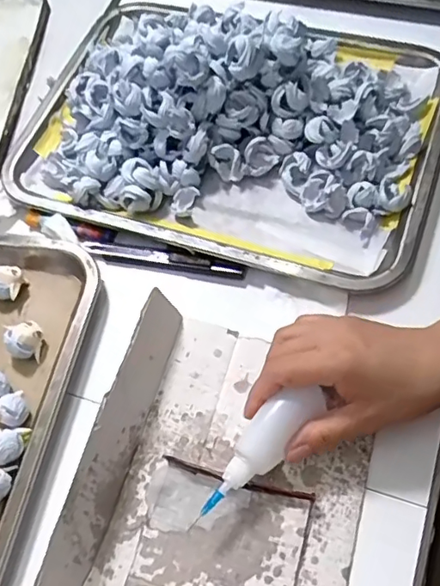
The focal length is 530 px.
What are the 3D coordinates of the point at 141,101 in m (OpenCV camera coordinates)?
(-0.062, -0.149, 0.442)

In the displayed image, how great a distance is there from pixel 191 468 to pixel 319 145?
0.888 feet

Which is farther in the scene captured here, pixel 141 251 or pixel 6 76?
pixel 6 76

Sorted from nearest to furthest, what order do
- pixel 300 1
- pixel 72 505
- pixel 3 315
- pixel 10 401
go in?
pixel 72 505
pixel 10 401
pixel 3 315
pixel 300 1

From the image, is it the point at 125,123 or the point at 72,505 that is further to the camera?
the point at 125,123

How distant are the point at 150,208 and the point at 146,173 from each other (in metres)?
0.028

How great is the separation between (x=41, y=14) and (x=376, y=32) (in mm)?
328

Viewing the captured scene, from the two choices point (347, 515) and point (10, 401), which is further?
point (10, 401)

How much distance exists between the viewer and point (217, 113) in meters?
0.449

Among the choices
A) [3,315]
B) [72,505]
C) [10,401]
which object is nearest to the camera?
[72,505]

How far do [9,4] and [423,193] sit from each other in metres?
0.459

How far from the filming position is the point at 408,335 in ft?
1.091

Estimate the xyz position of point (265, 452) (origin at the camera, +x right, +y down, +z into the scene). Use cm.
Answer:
(2.9, 9.9, 32.2)

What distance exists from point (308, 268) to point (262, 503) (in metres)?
0.171

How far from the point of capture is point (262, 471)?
325 mm

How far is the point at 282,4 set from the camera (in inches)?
20.43

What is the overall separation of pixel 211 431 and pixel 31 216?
0.780 ft

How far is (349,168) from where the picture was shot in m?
0.429

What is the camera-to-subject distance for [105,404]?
0.324 m

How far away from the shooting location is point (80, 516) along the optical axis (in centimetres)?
30.7

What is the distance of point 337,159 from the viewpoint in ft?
1.385

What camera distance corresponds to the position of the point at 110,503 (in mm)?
332

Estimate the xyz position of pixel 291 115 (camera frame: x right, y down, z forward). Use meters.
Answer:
(0.056, -0.136, 0.433)
